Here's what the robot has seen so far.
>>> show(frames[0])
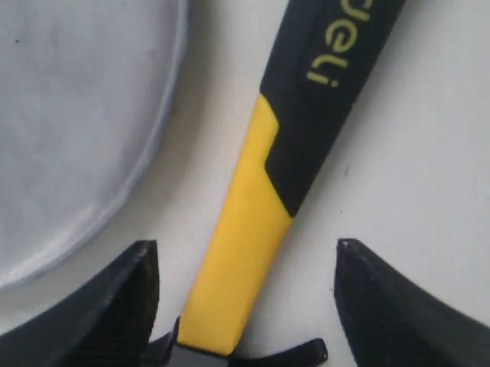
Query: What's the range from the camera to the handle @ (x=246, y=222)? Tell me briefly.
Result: About 0.135 m from the camera.
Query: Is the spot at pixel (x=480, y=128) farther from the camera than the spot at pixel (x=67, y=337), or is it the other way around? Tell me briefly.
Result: The farther one is the spot at pixel (x=480, y=128).
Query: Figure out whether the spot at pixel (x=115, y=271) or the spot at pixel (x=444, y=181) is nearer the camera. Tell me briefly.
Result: the spot at pixel (x=115, y=271)
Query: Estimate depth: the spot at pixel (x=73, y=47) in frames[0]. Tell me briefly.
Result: The spot at pixel (x=73, y=47) in frames[0] sits about 0.123 m away.
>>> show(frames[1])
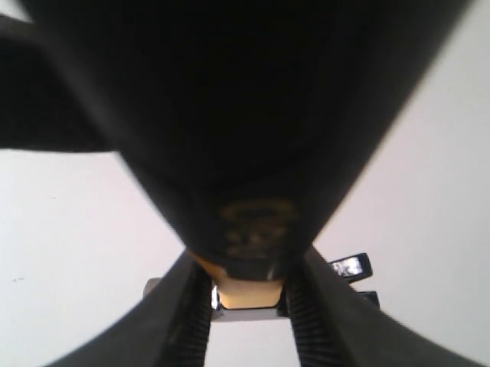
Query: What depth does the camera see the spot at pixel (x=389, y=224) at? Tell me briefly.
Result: Looks like 0.439 m.
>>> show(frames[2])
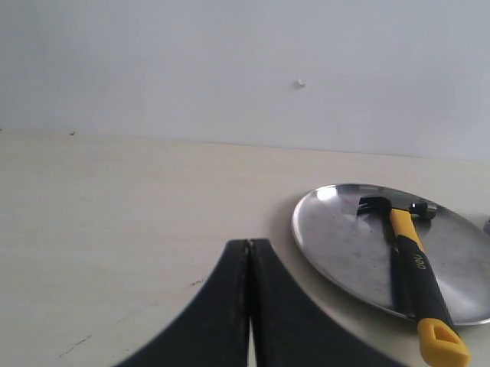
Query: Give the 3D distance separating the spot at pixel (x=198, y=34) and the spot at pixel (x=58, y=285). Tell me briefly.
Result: It comes to 0.432 m.
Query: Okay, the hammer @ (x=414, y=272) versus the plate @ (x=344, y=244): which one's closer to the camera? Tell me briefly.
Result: Should be the hammer.
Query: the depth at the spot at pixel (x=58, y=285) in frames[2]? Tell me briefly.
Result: The spot at pixel (x=58, y=285) in frames[2] sits about 0.365 m away.
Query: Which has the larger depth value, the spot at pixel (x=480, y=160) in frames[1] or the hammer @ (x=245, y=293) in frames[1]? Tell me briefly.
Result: The spot at pixel (x=480, y=160) in frames[1] is deeper.
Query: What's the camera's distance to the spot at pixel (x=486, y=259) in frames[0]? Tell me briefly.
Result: It's 0.154 m away.
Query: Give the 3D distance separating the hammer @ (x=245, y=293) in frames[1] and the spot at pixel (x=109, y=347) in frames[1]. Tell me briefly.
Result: About 0.045 m, straight-line.
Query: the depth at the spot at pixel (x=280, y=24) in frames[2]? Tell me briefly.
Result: I'd estimate 0.618 m.
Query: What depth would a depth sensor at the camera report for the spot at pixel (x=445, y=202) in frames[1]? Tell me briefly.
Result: Looks like 0.443 m.
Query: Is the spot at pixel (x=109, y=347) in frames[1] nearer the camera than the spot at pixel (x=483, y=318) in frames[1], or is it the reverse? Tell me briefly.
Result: The nearer one is the spot at pixel (x=109, y=347) in frames[1].
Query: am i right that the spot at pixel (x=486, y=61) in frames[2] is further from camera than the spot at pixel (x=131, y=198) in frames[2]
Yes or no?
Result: Yes
